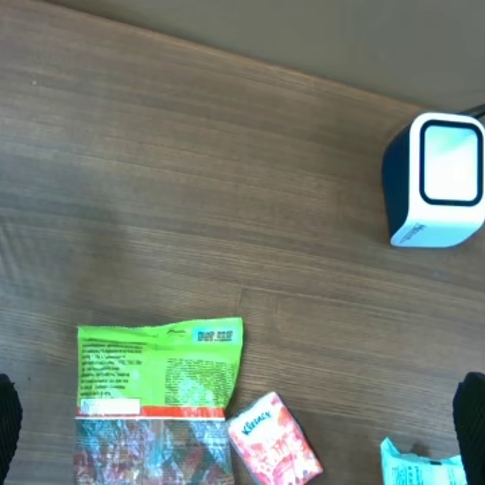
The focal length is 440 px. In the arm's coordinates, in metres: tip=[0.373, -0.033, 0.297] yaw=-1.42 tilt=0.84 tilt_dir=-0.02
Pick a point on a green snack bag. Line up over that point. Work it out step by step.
Green snack bag: at (159, 371)
Where the gripper would land: (172, 408)
Error right in the image ≈ -0.012 m
Error up in the image ≈ 0.029 m
Image right, in the arm's axes = (cos(yaw), sin(yaw)) = (cos(-1.42), sin(-1.42)) = (0.150, -0.989)
Image up, in the arm's axes = (-sin(yaw), cos(yaw)) = (0.989, 0.150)
Move = error right × image right + error up × image up = -0.012 × (0.150, -0.989) + 0.029 × (0.989, 0.150) = (0.027, 0.016) m
Target = tip + move = (0.373, -0.033) + (0.027, 0.016) = (0.400, -0.017) m
Length of the move = √(0.027² + 0.016²) = 0.031 m
Lined up already (within 0.02 m)? 0.031 ≥ 0.02, so no
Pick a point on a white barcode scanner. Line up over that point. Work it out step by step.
White barcode scanner: at (434, 160)
Where the gripper would land: (172, 408)
Error right in the image ≈ 0.238 m
Error up in the image ≈ 0.229 m
Image right, in the arm's axes = (cos(yaw), sin(yaw)) = (cos(-1.42), sin(-1.42)) = (0.150, -0.989)
Image up, in the arm's axes = (-sin(yaw), cos(yaw)) = (0.989, 0.150)
Move = error right × image right + error up × image up = 0.238 × (0.150, -0.989) + 0.229 × (0.989, 0.150) = (0.262, -0.201) m
Target = tip + move = (0.373, -0.033) + (0.262, -0.201) = (0.635, -0.234) m
Length of the move = √(0.262² + (-0.201)²) = 0.330 m
Lined up already (within 0.02 m)? 0.330 ≥ 0.02, so no
